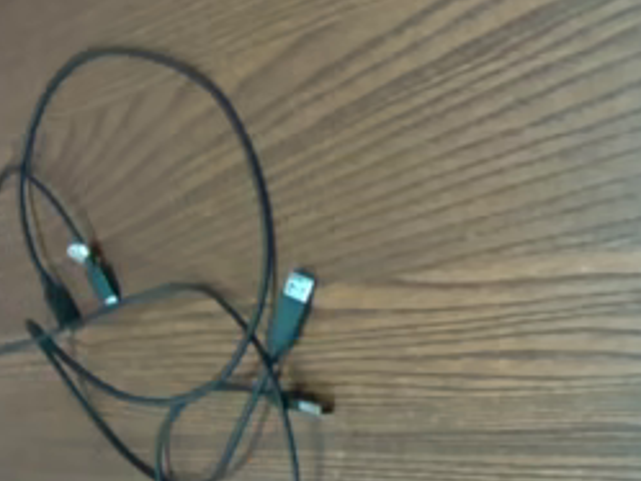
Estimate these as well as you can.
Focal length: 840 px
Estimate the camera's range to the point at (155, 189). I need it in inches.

19.3 inches

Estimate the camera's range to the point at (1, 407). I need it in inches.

25.0 inches

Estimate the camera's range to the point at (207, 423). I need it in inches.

19.1 inches

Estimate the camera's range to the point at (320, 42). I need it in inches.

15.7 inches

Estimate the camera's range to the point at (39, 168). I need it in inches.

22.3 inches

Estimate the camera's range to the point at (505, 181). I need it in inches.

13.3 inches

